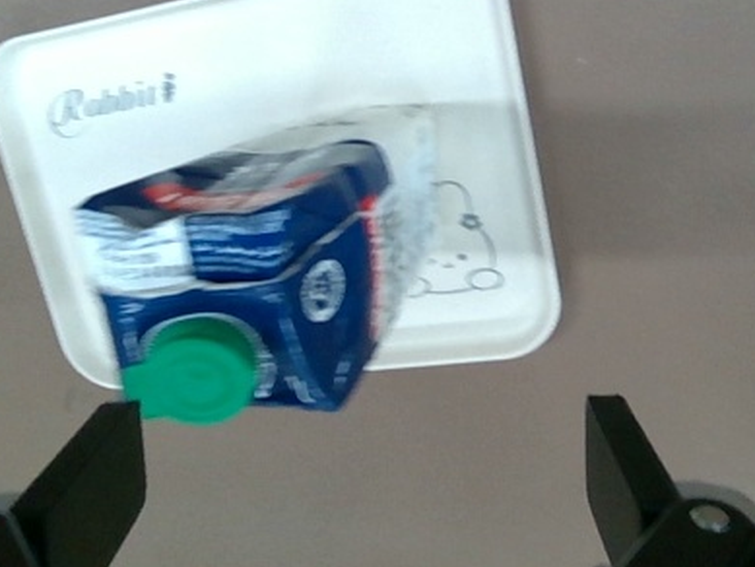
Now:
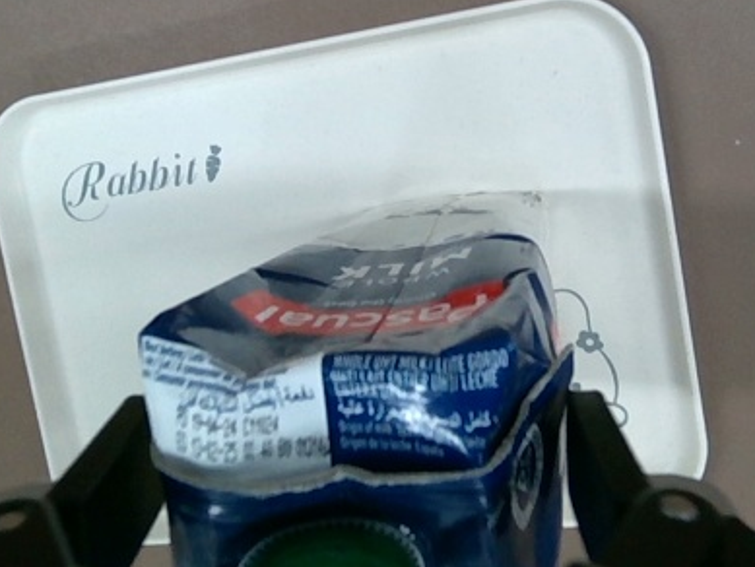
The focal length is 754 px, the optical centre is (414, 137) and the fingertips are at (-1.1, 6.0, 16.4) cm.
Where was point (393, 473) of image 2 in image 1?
[225, 283]
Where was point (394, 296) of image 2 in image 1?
[263, 184]
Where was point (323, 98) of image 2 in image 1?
[251, 32]
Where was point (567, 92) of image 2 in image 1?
[444, 23]
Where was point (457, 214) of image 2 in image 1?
[335, 125]
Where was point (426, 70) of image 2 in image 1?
[332, 8]
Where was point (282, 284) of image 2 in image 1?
[190, 179]
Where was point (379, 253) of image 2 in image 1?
[268, 156]
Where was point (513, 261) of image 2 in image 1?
[344, 158]
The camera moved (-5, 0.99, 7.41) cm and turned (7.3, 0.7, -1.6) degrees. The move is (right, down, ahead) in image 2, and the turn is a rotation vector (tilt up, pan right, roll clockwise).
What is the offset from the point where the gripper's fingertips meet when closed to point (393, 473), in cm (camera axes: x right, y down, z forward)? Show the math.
In image 1: (225, 283)
Lens distortion: small
Corrected for the turn = (225, 283) rotated by (-7.3, -0.7, 1.6) degrees = (203, 381)
Shift in x = 203 − 393 = -190 px
Pixels from centre = 203 − 414 = -211 px
Depth = (focal length × move right − pixels from centre × move ahead) / shift = (754 × (-5) − (-211) × 7.41) / (-190) = (-3770 − (-1563.51)) / (-190) = -2206.49 / (-190) = 11.6 cm
Right of the camera = (x − centre x) × depth / focal length = (393 − 414) × 11.6 / 754 = -0.3 cm
Down from the camera = (y − centre y) × depth / focal length = (473 − 137) × 11.6 / 754 = 5.2 cm
From the fingertips = (right, down, depth) − fingertips = (-0.3, 5.2, 11.6) − (-1.1, 6.0, 16.4) = (0.8, -0.8, -4.8) cm
Would the fingertips close on that exact spot? maybe
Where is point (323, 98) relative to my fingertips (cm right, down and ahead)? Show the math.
In image 1: (251, 32)
Lens distortion: small
Corrected for the turn = (251, 32) rotated by (-7.3, -0.7, 1.6) degrees = (245, 124)
Shift in x = 245 − 323 = -78 px
Pixels from centre = 245 − 414 = -169 px
Depth = (focal length × move right − pixels from centre × move ahead) / shift = (754 × (-5) − (-169) × 7.41) / (-78) = (-3770 − (-1252.29)) / (-78) = -2517.71 / (-78) = 32.3 cm
Right of the camera = (x − centre x) × depth / focal length = (323 − 414) × 32.3 / 754 = -3.9 cm
Down from the camera = (y − centre y) × depth / focal length = (98 − 137) × 32.3 / 754 = -1.7 cm
From the fingertips = (right, down, depth) − fingertips = (-3.9, -1.7, 32.3) − (-1.1, 6.0, 16.4) = (-2.8, -7.7, 15.9) cm
Would the fingertips close on that exact spot? no
